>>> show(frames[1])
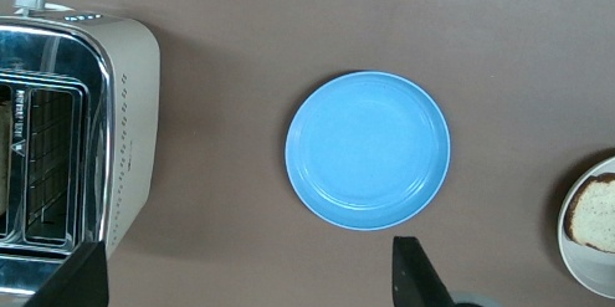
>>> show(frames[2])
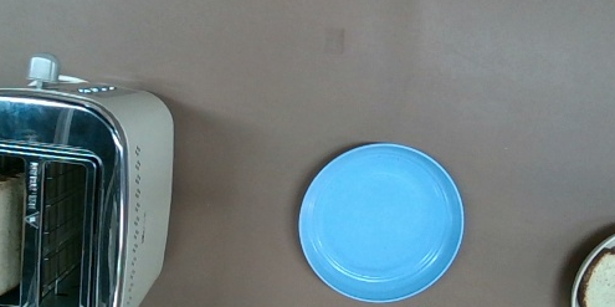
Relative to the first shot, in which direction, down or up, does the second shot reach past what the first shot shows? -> up
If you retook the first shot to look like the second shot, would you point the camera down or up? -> up
